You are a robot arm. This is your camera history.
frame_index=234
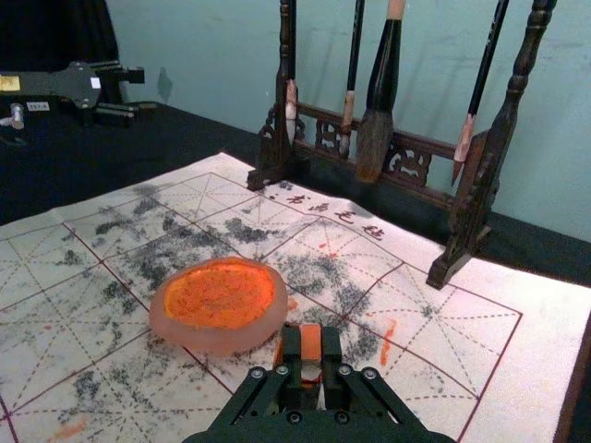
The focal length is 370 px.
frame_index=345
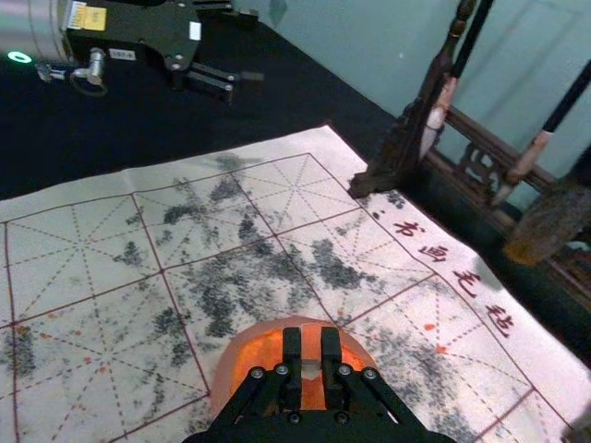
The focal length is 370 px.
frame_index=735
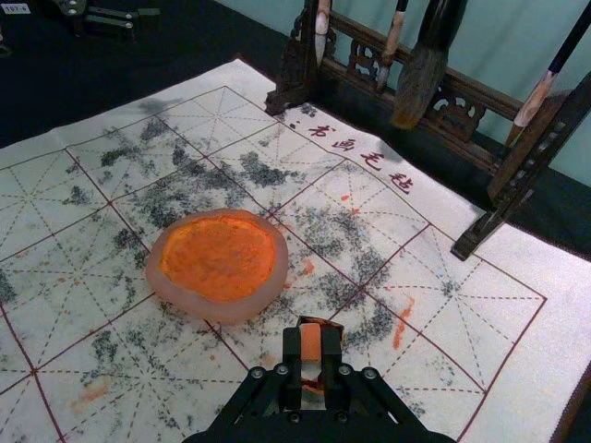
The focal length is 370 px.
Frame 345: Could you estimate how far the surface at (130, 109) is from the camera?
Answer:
Depth: 439 mm.
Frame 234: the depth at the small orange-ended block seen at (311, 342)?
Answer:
153 mm from the camera.
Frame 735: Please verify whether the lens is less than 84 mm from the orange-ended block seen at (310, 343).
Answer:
No.
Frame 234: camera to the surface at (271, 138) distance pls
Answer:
450 mm or so.
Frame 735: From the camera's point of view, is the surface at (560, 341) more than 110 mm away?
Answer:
Yes.
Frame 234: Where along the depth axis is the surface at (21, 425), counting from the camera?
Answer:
It's roughly 206 mm from the lens.
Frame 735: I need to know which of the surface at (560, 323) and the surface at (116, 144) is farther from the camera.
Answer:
The surface at (116, 144) is the farther one.
